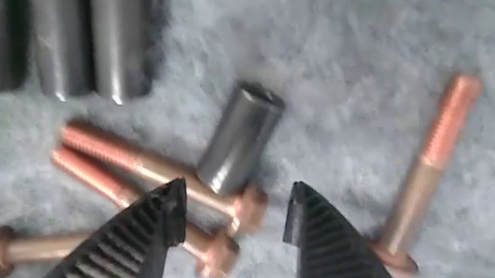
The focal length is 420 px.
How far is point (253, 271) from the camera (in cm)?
17.6
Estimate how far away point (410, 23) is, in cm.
13.5
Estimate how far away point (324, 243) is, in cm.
10.3
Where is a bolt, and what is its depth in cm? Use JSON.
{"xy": [246, 208], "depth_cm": 15.5}
